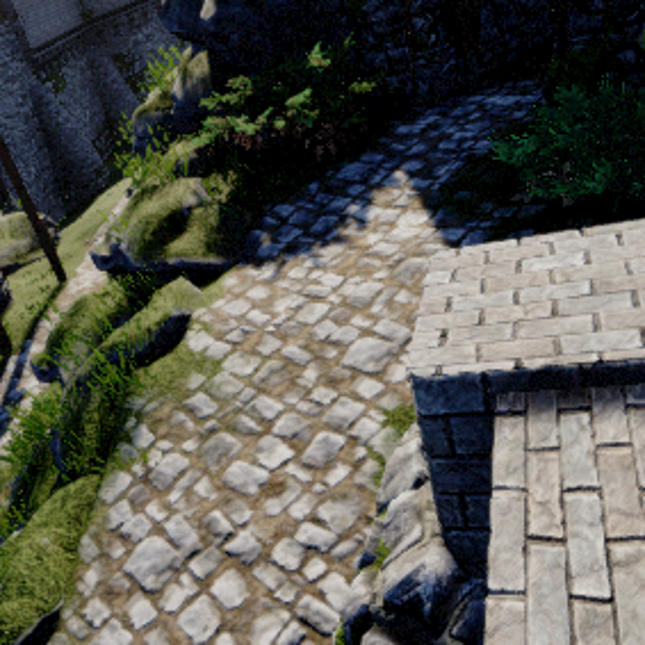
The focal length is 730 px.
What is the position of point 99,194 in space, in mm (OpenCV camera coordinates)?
(-10151, -5701, 32586)

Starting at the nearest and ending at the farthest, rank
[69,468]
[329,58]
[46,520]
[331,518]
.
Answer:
[331,518]
[46,520]
[69,468]
[329,58]

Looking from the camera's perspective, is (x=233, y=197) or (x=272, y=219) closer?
(x=272, y=219)

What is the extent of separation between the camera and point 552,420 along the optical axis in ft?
7.91

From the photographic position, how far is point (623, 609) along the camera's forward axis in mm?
1757

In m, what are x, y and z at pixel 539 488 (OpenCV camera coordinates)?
(0.61, 0.48, 2.16)

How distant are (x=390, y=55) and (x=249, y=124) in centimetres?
291

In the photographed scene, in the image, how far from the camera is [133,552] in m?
5.99

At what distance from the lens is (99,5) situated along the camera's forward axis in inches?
1549

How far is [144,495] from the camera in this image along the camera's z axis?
21.2 ft

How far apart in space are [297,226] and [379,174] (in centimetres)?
128

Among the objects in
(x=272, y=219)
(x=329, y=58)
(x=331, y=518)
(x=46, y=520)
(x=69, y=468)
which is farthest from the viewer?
(x=329, y=58)

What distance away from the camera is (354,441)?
633cm

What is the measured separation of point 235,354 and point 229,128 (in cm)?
399

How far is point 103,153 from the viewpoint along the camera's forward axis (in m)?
38.8

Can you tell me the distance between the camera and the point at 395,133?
35.6ft

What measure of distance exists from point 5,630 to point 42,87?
3130cm

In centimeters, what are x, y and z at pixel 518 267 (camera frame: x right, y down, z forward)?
(77, -20, 314)

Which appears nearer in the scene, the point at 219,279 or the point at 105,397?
the point at 105,397

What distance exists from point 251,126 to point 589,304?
7.83m

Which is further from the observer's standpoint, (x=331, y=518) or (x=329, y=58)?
(x=329, y=58)

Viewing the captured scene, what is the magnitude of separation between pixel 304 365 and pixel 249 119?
14.9 feet

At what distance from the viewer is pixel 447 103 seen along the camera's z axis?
11317 mm
